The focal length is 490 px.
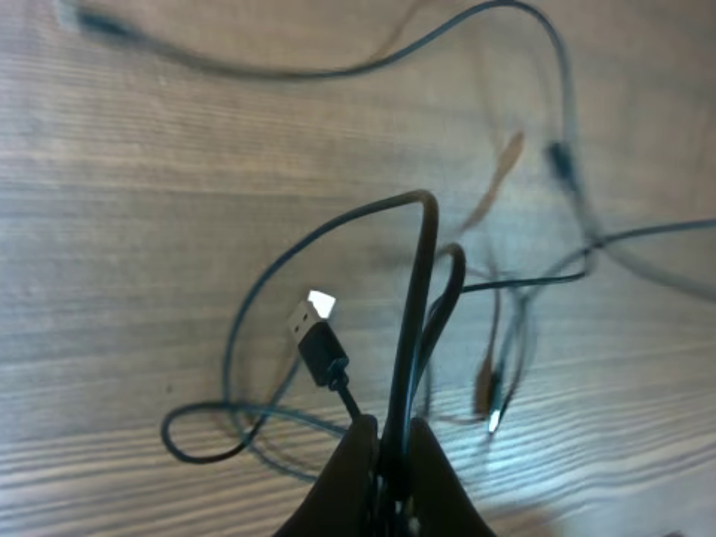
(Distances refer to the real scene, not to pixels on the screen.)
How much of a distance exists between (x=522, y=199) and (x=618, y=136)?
0.346 feet

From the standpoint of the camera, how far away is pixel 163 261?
0.245 m

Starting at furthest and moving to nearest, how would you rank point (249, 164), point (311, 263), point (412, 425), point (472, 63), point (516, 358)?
point (516, 358)
point (472, 63)
point (311, 263)
point (249, 164)
point (412, 425)

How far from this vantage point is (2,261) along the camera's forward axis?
0.721 ft

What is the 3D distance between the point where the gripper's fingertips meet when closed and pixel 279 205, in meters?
0.188

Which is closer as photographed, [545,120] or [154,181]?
[154,181]

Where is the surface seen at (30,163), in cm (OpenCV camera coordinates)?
(-14.0, -4.5, 21.8)

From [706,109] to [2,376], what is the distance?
1.729ft

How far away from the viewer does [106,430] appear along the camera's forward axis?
0.812 ft

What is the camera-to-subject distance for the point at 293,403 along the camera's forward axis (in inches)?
11.25

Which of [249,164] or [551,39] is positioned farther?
[551,39]

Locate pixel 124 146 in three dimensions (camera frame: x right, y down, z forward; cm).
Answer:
(-10.7, -5.6, 23.1)

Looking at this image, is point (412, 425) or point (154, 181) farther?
point (154, 181)

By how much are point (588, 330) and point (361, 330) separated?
203mm

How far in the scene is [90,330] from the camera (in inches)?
9.35

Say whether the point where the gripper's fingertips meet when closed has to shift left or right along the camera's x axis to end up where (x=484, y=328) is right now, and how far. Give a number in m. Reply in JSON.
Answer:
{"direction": "right", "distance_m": 0.082}

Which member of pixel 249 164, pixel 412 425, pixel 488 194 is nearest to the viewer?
pixel 412 425

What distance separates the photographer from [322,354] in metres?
0.273

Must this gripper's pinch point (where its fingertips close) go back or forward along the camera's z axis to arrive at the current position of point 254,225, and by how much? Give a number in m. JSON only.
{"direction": "forward", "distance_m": 0.165}

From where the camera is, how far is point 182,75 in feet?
0.771

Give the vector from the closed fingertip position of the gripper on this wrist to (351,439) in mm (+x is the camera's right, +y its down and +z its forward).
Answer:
(-7, -6, -14)

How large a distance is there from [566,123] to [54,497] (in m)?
0.376

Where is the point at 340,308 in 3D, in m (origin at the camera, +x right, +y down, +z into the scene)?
(-0.010, 0.023, 0.287)

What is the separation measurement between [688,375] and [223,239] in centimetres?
45.7

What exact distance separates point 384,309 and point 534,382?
0.151m

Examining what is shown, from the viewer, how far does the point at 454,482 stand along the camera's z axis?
0.066 metres

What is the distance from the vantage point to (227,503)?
280 mm
